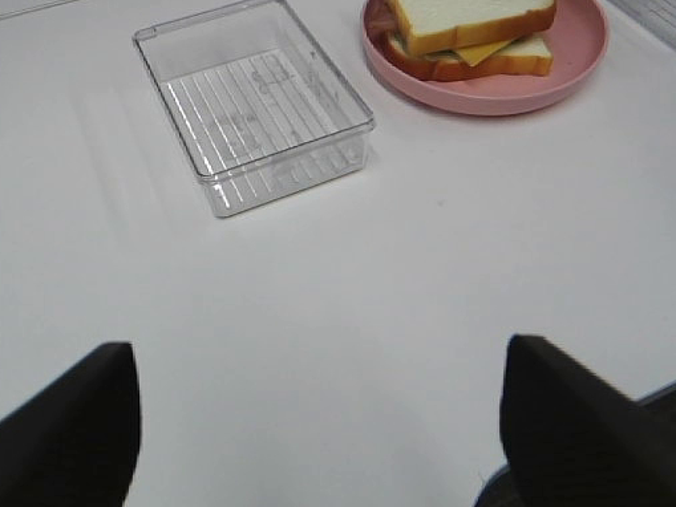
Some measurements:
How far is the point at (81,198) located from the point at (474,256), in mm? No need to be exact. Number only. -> 288
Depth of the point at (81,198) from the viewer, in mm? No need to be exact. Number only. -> 482
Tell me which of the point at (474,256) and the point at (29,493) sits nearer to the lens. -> point at (29,493)
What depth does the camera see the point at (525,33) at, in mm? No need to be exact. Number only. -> 544
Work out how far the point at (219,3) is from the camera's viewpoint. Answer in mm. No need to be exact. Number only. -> 637
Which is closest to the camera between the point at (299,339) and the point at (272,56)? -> point at (299,339)
